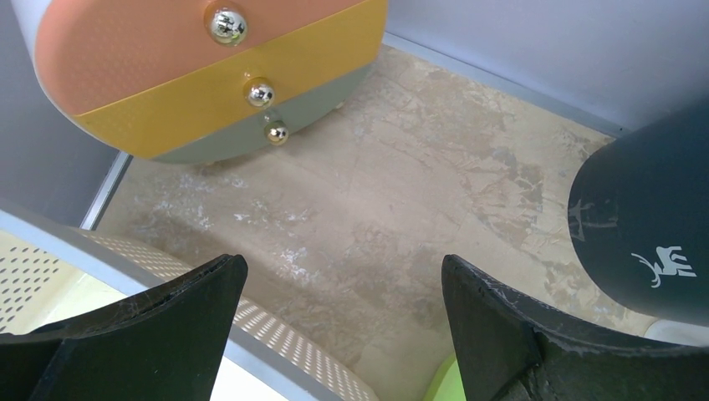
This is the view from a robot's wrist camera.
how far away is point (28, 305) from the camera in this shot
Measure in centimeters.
Approx. 32.4 cm
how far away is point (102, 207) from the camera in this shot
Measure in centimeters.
Approx. 38.5 cm
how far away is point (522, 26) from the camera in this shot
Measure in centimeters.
Approx. 38.0 cm
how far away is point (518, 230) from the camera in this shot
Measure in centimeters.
Approx. 41.5 cm
